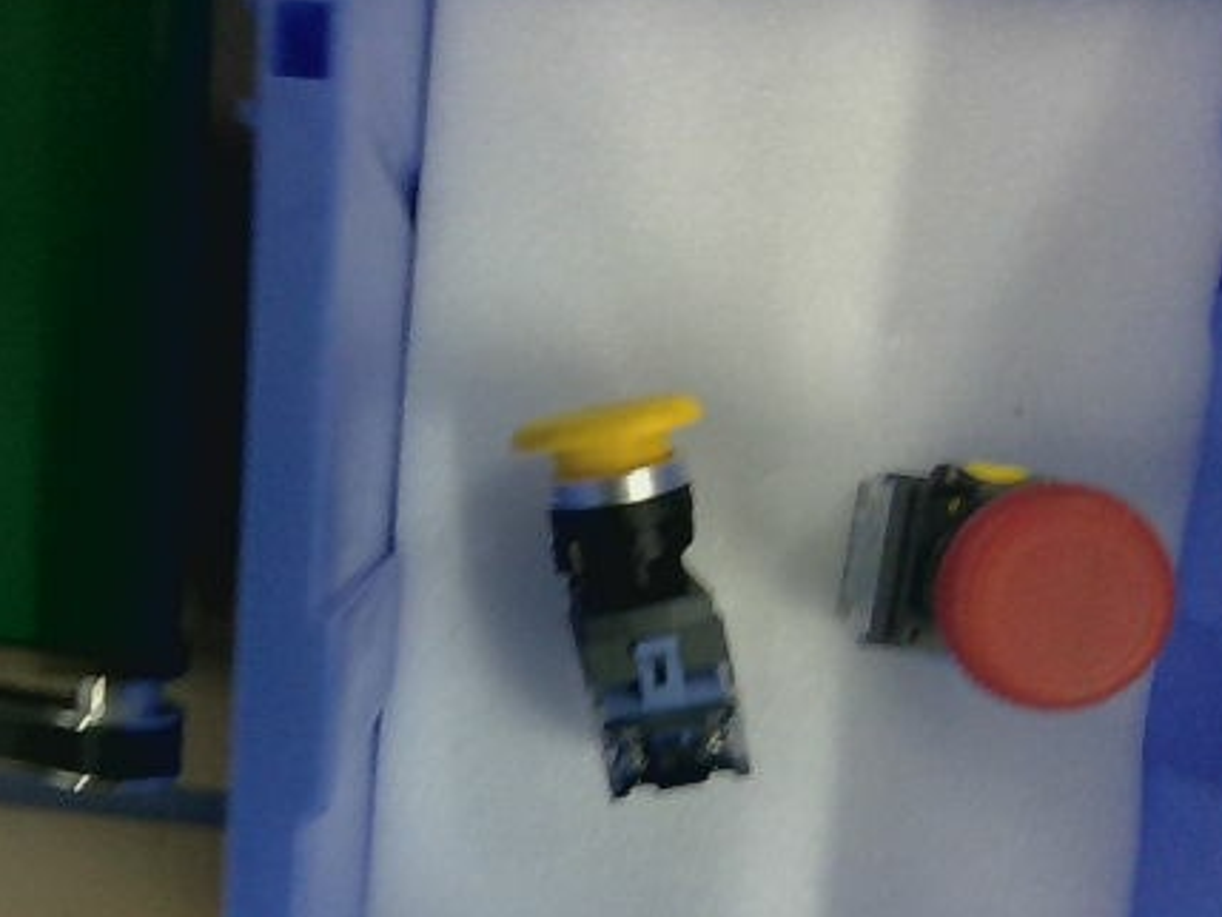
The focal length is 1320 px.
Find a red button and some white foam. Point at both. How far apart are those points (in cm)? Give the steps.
Red button: pixel (1055, 585), depth ≈ 21.5 cm
White foam: pixel (890, 209), depth ≈ 28.5 cm
Gap across the image ≈ 8.2 cm
Depth gap = 28.5 - 21.5 = 7.0 cm
Straight-line distance = sqrt(gap across the image^2 + depth gap^2) = sqrt(8.2^2 + 7.0^2) = 10.8 cm
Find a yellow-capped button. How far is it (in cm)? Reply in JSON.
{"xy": [619, 437], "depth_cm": 25.6}
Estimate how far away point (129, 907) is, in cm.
33.9
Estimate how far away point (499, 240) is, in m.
0.288
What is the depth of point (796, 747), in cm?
30.0
